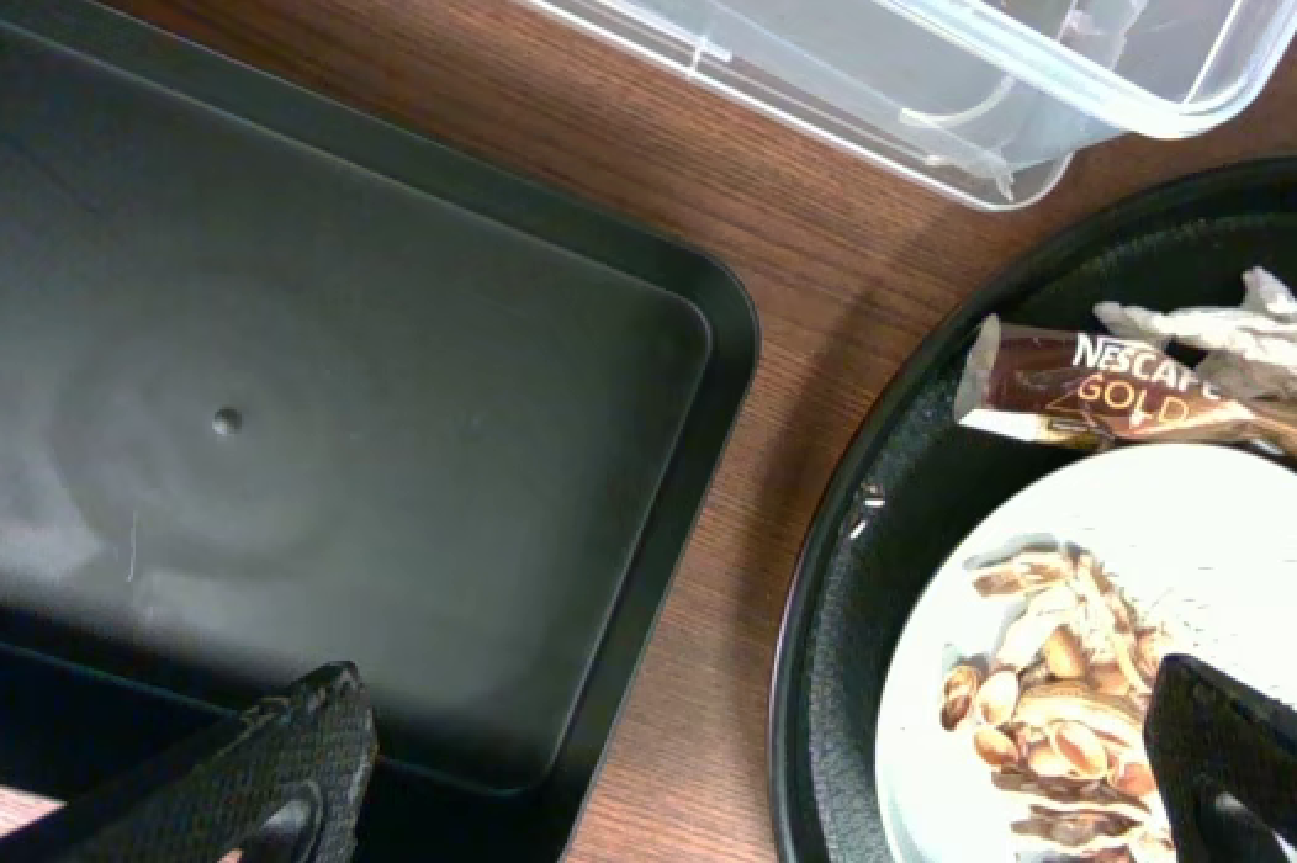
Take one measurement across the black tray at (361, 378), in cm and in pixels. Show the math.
Actual size ≈ 19.2 cm
Edge pixels: (134, 758), (383, 125)
Size in the image = √((383 - 134)² + (758 - 125)²) = 680 px
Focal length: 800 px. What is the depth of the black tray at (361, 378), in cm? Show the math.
Depth = focal length · actual size / size in the image = 800 · 19.2 / 680 = 22.6 cm
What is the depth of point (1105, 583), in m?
0.268
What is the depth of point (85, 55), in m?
0.222
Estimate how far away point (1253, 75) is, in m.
0.155
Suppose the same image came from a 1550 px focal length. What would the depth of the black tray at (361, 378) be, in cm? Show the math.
Depth = focal length · actual size / size in the image = 1550 · 19.2 / 680 = 43.8 cm
